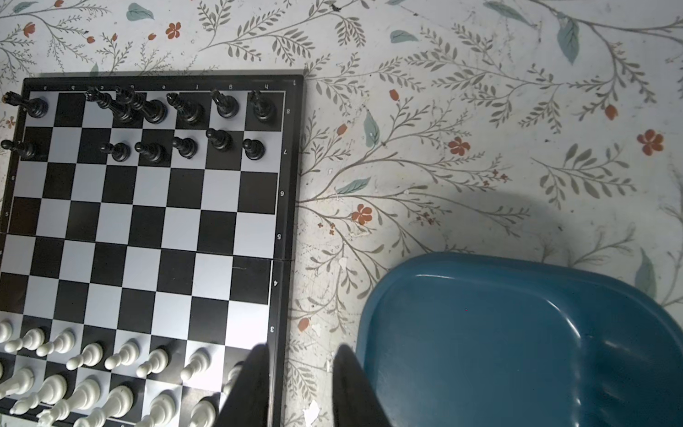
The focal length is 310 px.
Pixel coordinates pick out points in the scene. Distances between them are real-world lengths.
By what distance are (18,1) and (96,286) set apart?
0.314 m

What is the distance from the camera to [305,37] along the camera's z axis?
0.263 meters

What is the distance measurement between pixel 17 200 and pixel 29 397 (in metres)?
0.160

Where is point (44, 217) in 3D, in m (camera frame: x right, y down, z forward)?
(-0.270, 0.004, 0.248)

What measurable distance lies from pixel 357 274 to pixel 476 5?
9.01 inches

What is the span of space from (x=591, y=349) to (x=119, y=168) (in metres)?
0.379

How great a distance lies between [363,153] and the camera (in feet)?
0.841

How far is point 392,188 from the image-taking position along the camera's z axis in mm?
254

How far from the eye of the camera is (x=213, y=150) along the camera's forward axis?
0.802 feet

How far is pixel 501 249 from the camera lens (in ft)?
0.818

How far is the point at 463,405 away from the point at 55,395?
0.315 metres

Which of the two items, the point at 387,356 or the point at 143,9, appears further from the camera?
the point at 143,9

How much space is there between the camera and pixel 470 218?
0.251m

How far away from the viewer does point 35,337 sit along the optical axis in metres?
0.236

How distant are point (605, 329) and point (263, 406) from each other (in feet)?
0.765

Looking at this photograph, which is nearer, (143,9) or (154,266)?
(154,266)

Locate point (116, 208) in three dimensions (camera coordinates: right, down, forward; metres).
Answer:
(-0.196, -0.004, 0.245)

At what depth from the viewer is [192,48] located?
266 millimetres

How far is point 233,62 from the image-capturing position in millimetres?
264

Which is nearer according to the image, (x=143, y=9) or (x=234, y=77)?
(x=234, y=77)

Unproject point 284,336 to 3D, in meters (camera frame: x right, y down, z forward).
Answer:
(-0.046, 0.087, 0.239)
